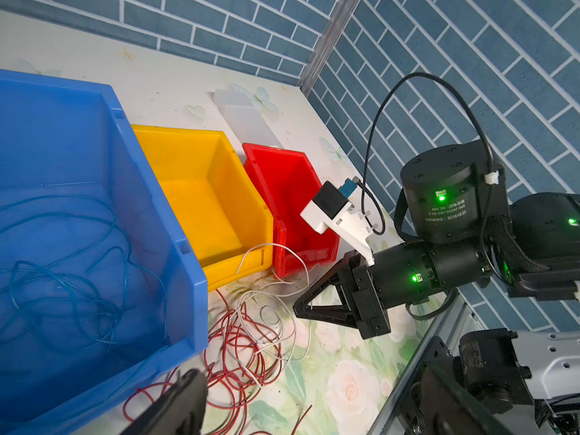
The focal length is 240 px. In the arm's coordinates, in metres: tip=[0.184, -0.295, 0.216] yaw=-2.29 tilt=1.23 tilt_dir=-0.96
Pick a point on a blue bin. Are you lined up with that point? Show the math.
Blue bin: pixel (183, 271)
Going straight down, the gripper lands at: (191, 416)
Error right in the image ~ -0.052 m
Error up in the image ~ 0.074 m
Image right, in the arm's axes = (cos(yaw), sin(yaw)) = (cos(-2.29), sin(-2.29)) = (-0.659, -0.752)
Image up, in the arm's axes = (-sin(yaw), cos(yaw)) = (0.752, -0.659)
Move = error right * image right + error up * image up = -0.052 * (-0.659, -0.752) + 0.074 * (0.752, -0.659) = (0.090, -0.010) m
New position = tip + move = (0.184, -0.295) + (0.090, -0.010) = (0.274, -0.305) m
Length of the move = sqrt(0.090**2 + (-0.010)**2) = 0.091 m
Lined up (within 0.02 m)? 0.091 >= 0.02, so no
